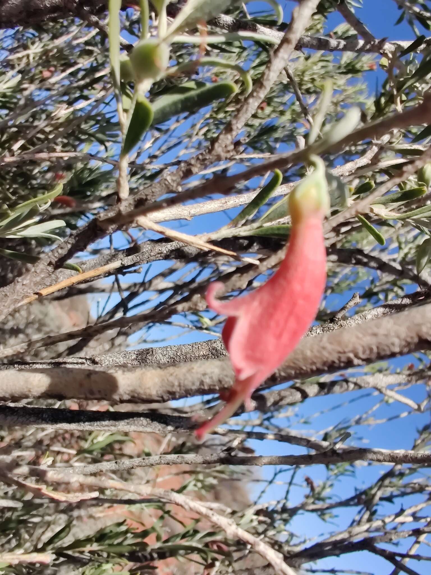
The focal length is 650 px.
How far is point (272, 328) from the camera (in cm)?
6.9
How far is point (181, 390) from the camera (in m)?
0.08
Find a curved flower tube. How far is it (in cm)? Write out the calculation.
Position in the image: (276, 299)
Edges: (200, 437), (324, 165)
Span in the image = sqrt((324 - 200)^2 + (437 - 165)^2) = 299 px
Physical span: about 3.2 cm
Distance = focal length * physical span / span in the image = 650 * 3.2 / 299 = 7.0 cm
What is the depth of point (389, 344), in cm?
7.2
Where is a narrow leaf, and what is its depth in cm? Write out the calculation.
Position in the image: (190, 100)
Edges: (154, 113), (235, 86)
Span in the image = sqrt((235 - 154)^2 + (113 - 86)^2) = 85 px
Physical span: about 1.1 cm
Distance = focal length * physical span / span in the image = 650 * 1.1 / 85 = 8.4 cm
